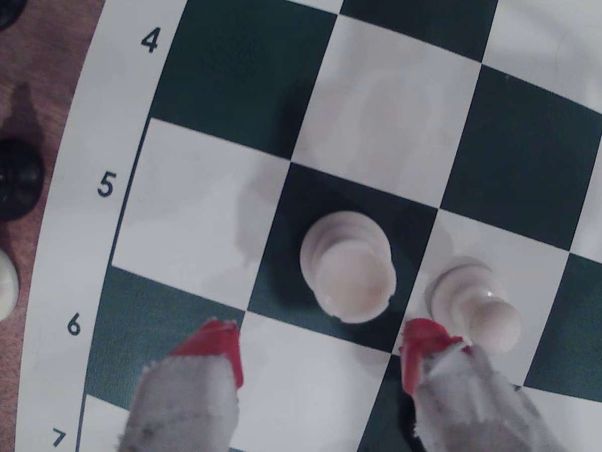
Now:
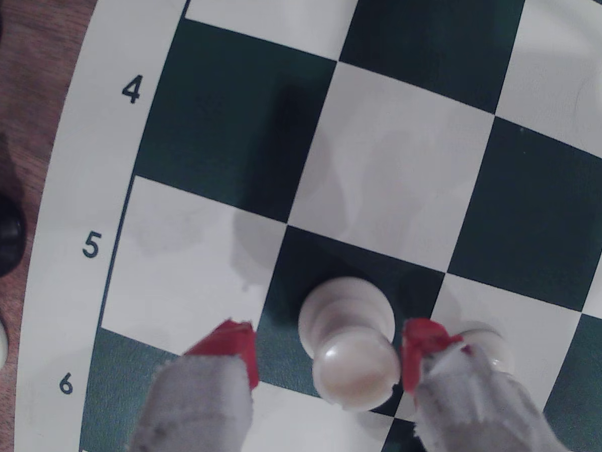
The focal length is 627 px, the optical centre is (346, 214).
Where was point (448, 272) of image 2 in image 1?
[440, 208]
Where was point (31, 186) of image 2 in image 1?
[51, 131]
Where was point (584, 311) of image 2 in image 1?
[571, 251]
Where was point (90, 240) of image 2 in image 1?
[105, 180]
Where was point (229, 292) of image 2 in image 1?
[234, 226]
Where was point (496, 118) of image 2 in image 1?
[483, 66]
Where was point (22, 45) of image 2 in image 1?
[47, 4]
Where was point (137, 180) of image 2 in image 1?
[152, 122]
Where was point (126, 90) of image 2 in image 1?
[145, 41]
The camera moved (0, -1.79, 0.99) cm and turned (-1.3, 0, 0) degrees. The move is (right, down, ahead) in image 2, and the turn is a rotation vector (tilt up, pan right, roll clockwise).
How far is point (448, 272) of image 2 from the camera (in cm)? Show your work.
Same point in image 1: (440, 208)
Lens distortion: small
With the camera's turn undone = (440, 208) rotated by (1.3, 0, 0) degrees = (440, 194)
Shift in y = 194 - 272 = -78 px
Pixels from centre = 194 - 214 = -20 px
Depth = (focal length × move down - pixels from centre × move ahead) / shift = (627 × (-1.79) - (-20) × 0.99) / (-78) = (-1122.33 - (-19.8)) / (-78) = -1102.53 / (-78) = 14.1 cm
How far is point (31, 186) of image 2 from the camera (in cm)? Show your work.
Same point in image 1: (51, 131)
Lens distortion: too large to triangulate
Depth ≈ 13.3 cm
